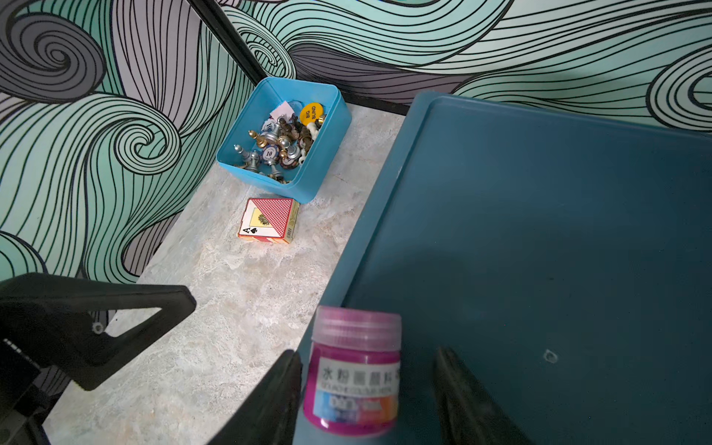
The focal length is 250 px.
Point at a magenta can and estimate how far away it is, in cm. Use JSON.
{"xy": [354, 362], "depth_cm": 8.5}
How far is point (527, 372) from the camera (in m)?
0.09
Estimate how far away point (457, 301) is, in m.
0.11
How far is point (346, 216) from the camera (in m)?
0.39
